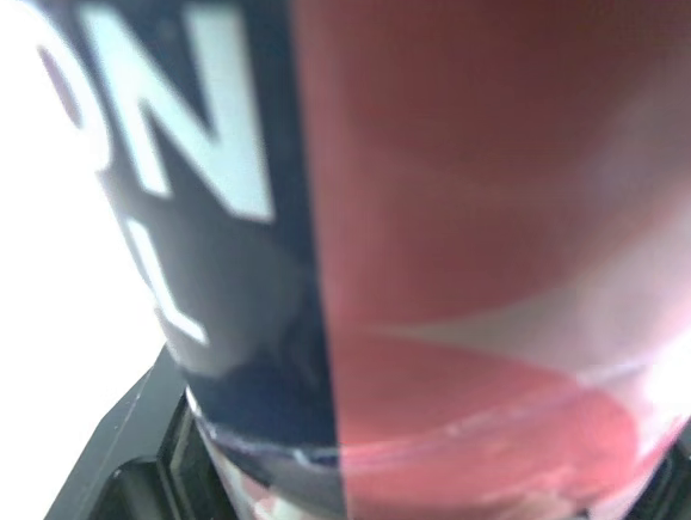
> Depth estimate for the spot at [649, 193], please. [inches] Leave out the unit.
1.7
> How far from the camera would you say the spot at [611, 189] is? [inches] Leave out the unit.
1.6
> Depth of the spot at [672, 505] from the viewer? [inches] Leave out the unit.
2.4
